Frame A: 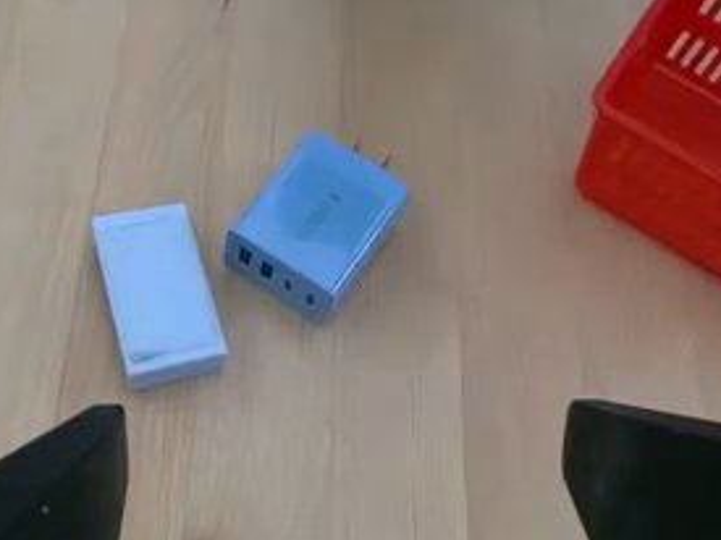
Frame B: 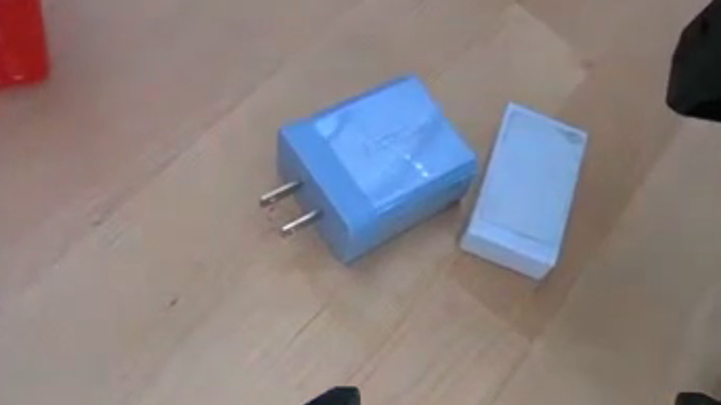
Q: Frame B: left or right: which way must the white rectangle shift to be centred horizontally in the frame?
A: Left
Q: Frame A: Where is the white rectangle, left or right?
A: Left
